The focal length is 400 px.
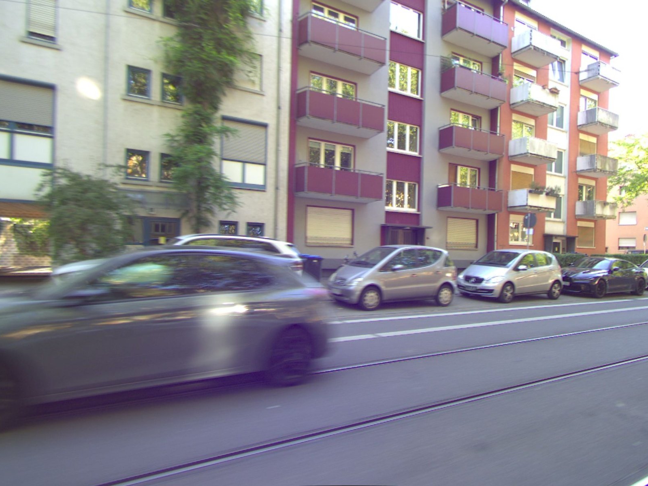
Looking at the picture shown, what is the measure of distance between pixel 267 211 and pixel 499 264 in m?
8.53

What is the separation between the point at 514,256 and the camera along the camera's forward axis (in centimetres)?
1212

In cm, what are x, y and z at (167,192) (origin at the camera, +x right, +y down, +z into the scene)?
(-524, -161, 1381)

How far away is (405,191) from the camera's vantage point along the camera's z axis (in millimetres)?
20387

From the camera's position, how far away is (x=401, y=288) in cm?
1013

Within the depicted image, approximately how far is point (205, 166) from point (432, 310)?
27.9 ft

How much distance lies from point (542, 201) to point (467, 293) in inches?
482

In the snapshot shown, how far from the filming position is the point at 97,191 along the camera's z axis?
11274 mm

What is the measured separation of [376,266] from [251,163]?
296 inches

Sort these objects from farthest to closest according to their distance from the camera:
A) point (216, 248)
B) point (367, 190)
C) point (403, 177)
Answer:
point (403, 177), point (367, 190), point (216, 248)

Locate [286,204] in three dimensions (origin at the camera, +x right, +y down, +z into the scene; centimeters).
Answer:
(-148, -146, 1589)

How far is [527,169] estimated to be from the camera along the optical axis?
22647mm

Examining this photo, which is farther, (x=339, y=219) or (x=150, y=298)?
(x=339, y=219)

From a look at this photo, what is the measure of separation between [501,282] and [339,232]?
7.68 m

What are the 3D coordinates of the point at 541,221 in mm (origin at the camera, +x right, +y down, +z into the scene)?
(13127, -1239, 23267)

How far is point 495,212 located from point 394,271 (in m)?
13.9

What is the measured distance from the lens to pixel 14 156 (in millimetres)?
12125

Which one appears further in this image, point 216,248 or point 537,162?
point 537,162

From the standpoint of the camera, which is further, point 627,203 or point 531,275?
point 627,203

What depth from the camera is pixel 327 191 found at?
16357 mm

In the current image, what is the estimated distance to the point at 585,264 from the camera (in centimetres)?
1449

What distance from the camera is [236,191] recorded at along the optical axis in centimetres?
1495

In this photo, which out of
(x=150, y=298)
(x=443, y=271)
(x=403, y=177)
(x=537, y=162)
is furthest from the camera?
(x=537, y=162)
